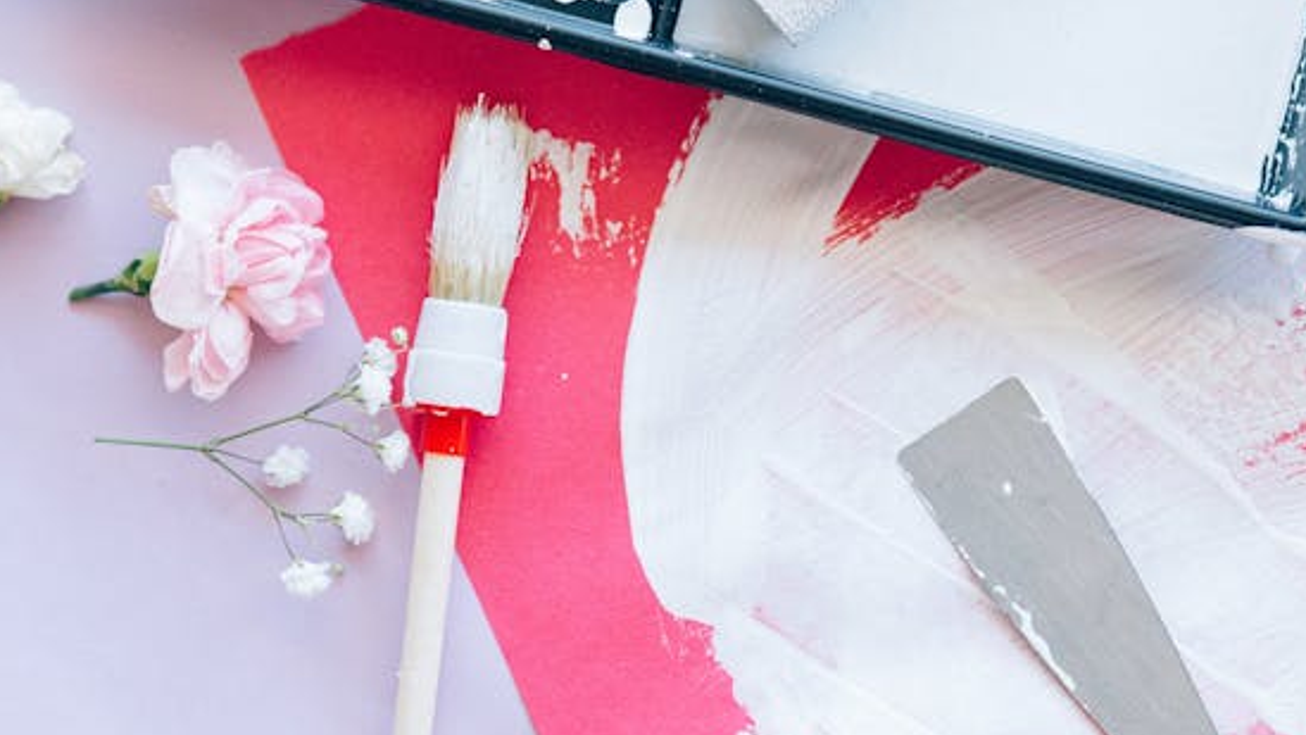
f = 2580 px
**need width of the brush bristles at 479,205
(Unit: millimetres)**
19 mm

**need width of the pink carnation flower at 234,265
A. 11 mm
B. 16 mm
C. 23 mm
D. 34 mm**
D

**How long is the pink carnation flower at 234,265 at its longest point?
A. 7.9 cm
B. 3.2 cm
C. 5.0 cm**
C

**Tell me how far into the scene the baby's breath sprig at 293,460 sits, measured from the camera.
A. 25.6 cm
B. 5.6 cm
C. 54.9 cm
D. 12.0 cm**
C

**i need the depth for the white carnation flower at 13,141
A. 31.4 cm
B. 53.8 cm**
B

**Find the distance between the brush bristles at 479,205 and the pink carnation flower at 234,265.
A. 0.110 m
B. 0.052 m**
B

